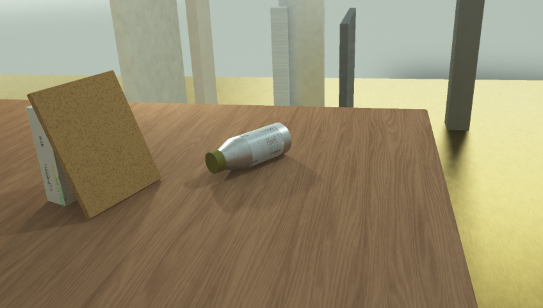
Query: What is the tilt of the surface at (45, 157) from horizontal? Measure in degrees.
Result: 90
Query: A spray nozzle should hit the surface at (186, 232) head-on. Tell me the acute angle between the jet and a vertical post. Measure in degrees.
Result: 0
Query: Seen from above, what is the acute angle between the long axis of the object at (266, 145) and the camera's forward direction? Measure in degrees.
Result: 48
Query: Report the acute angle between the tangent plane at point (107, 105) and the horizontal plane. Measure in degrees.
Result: 67
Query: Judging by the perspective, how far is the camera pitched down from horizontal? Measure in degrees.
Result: 22
